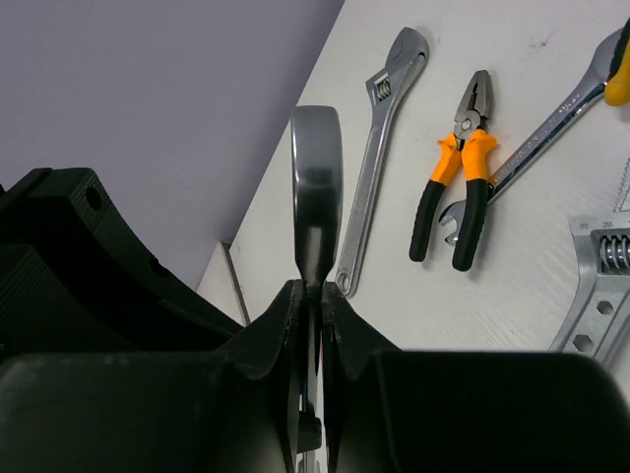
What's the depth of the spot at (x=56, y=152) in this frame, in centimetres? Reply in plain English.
In this image, the depth of the spot at (x=56, y=152) is roughly 49.1 cm.

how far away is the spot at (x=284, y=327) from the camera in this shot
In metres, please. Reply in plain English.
Relative to the camera, the spot at (x=284, y=327) sits at a depth of 0.096 m.

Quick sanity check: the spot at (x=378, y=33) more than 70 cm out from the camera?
no

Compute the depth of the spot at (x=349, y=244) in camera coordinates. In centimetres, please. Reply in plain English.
The spot at (x=349, y=244) is at a depth of 35.9 cm.

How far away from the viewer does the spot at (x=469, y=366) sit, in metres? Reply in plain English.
The spot at (x=469, y=366) lies at roughly 0.033 m from the camera.

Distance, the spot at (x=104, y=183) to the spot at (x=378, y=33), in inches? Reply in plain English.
In the real scene, the spot at (x=104, y=183) and the spot at (x=378, y=33) are separated by 16.1 in, point to point.

